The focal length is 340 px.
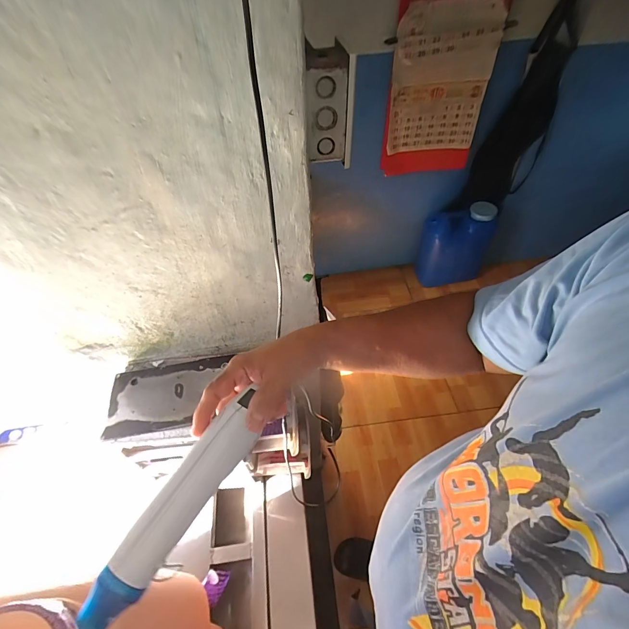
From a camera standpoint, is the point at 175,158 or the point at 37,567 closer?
the point at 175,158

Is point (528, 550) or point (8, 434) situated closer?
point (528, 550)

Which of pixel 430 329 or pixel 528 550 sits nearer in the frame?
pixel 528 550

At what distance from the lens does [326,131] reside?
395 millimetres

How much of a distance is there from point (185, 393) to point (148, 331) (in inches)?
4.70

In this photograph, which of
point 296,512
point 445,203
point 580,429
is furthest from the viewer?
point 445,203

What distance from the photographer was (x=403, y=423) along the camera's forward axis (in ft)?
4.679

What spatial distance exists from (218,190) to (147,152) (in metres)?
0.078

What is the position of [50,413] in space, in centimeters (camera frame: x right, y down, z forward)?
(-61.6, 23.2, 80.0)

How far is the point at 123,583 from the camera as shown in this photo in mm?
259

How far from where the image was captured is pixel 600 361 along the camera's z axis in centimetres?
21.0

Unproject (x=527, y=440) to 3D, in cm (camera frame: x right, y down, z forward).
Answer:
(14.5, 8.6, 23.3)

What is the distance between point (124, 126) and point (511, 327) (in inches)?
16.55

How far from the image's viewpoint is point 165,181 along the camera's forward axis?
0.378 m

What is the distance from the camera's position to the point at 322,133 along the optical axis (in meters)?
0.395

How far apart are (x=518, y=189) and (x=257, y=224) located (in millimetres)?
1611

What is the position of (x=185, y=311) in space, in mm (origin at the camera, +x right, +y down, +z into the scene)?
(-205, -5, 544)

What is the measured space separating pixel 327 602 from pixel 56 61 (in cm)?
142.3

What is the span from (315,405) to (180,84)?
0.962m

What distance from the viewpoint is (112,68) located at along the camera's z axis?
0.298 m

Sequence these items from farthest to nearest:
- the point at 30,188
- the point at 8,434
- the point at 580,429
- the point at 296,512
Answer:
the point at 8,434, the point at 296,512, the point at 30,188, the point at 580,429

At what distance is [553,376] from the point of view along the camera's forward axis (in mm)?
241

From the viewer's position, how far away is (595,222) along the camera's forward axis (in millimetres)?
1856
